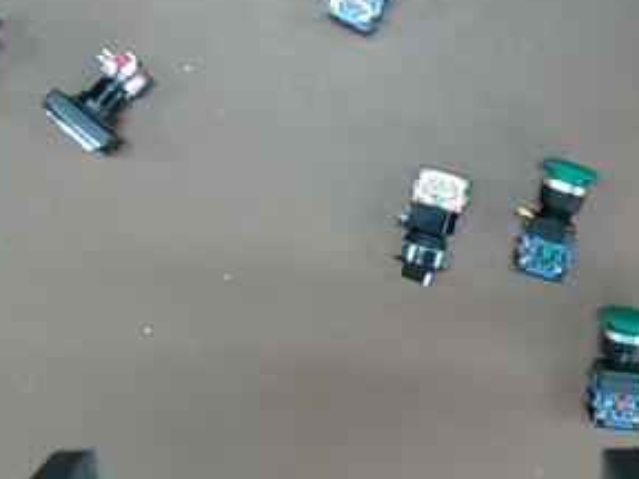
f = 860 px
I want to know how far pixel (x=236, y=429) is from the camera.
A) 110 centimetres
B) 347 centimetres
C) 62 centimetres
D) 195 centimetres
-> C)
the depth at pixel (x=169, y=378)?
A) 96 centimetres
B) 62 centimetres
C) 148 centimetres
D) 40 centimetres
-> B)
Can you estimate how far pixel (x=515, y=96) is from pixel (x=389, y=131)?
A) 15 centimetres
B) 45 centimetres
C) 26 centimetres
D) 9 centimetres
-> D)
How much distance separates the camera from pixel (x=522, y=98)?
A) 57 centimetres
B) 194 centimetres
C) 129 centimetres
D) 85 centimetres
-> A)
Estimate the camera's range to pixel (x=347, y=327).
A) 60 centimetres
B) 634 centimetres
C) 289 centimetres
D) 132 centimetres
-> A)
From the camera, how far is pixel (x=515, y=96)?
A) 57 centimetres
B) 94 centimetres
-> A)
